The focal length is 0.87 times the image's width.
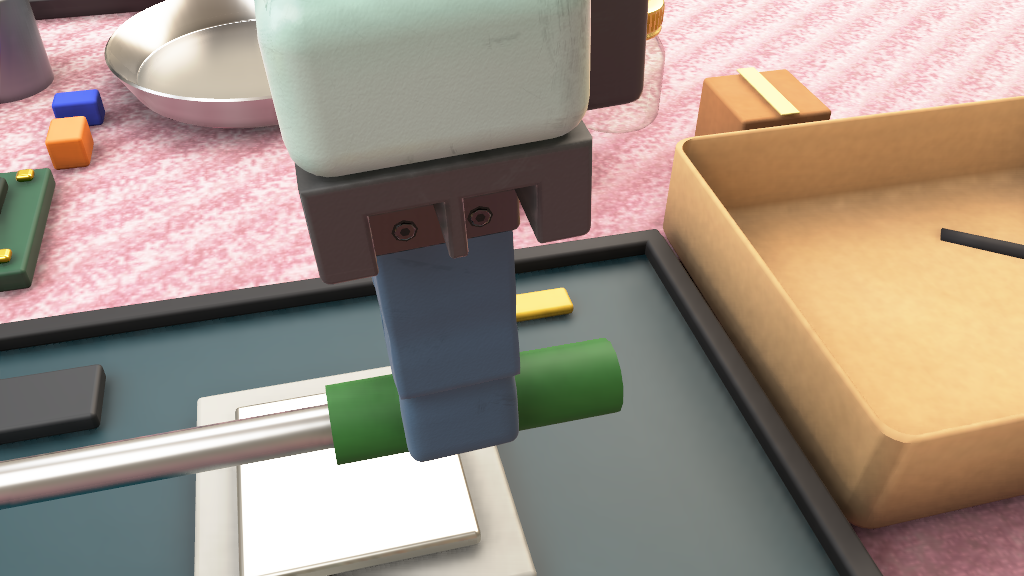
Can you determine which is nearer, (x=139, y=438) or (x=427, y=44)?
(x=427, y=44)

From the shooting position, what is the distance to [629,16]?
6.70 inches

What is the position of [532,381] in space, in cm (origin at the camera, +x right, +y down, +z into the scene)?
(0.6, 2.5, 24.5)

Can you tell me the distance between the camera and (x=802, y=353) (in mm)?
316

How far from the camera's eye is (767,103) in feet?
1.456

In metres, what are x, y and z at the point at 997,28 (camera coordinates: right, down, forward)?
(0.343, -0.183, 0.635)

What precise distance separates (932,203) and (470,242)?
34.8 centimetres

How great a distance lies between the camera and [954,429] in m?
0.278

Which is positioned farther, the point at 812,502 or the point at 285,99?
the point at 812,502

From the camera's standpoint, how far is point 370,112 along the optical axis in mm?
134

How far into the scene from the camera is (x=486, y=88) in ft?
0.446

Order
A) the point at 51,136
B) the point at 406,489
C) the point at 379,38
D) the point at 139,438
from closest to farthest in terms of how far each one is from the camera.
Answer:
the point at 379,38 < the point at 139,438 < the point at 406,489 < the point at 51,136

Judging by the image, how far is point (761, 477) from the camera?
0.312 meters

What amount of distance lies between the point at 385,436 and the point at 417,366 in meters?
0.044

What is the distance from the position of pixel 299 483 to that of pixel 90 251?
20.5cm

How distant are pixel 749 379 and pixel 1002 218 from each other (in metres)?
0.197

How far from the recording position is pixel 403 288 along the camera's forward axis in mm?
185

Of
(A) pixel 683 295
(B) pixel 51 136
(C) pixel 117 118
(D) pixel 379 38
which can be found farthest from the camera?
(C) pixel 117 118

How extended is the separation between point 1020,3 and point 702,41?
0.854 feet

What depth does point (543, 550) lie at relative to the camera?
0.944 ft

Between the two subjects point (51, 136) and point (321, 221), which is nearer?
point (321, 221)

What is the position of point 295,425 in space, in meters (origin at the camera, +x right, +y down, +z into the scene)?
(-0.057, 0.036, 0.237)

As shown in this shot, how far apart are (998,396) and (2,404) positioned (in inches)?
14.74
